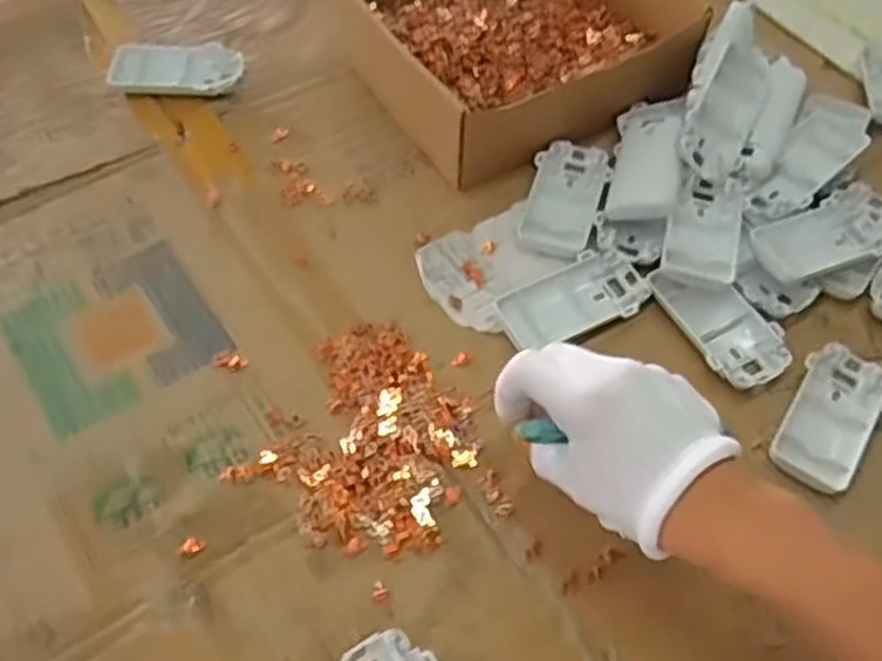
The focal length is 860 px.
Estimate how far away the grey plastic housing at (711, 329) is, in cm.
53.1
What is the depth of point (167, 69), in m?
0.639
